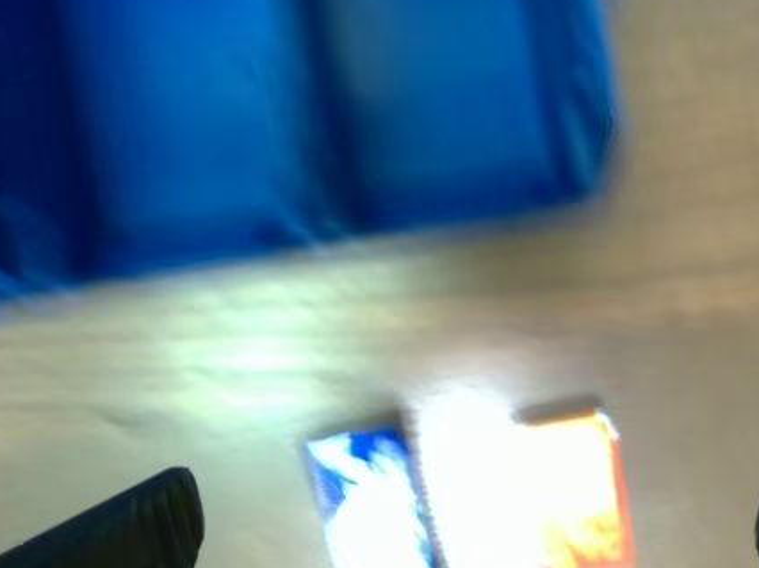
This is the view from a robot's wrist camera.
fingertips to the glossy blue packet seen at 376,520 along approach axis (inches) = 4.2
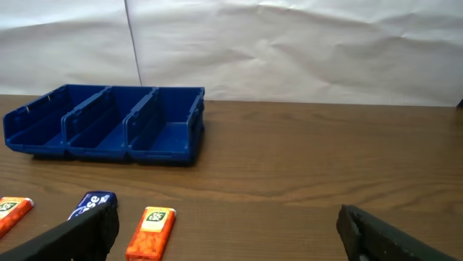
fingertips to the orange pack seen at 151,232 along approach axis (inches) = 4.0
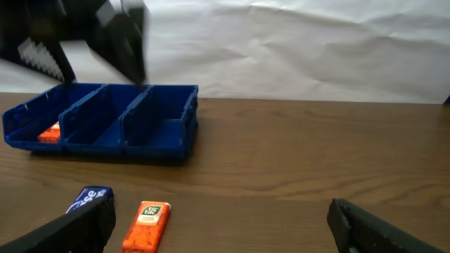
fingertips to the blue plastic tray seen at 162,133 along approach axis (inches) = 12.6
